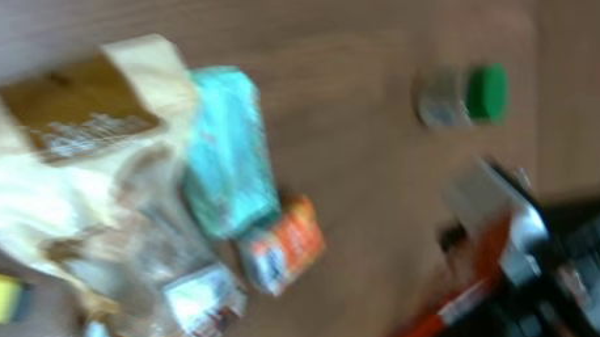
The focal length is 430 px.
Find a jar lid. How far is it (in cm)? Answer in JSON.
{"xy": [486, 99], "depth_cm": 46.5}
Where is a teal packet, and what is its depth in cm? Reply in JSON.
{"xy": [227, 182], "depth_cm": 30.9}
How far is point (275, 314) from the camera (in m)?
0.389
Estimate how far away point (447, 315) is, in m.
0.213
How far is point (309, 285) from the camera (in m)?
0.417
